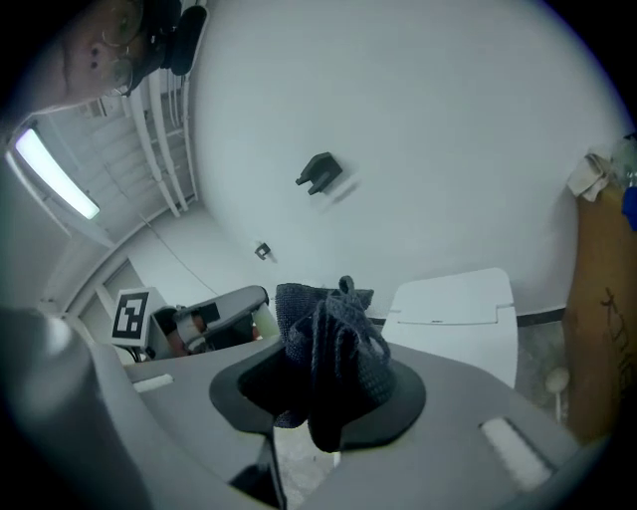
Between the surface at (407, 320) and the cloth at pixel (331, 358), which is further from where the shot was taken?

My answer is the surface at (407, 320).

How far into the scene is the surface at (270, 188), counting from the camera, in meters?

I'd estimate 0.896 m.

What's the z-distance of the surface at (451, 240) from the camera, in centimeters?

Looks like 44.1 cm.

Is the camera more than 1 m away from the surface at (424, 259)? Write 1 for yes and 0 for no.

0

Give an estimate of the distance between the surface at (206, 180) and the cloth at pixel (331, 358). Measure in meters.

That's roughly 2.250 m.

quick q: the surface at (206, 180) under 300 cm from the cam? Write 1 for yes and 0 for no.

1

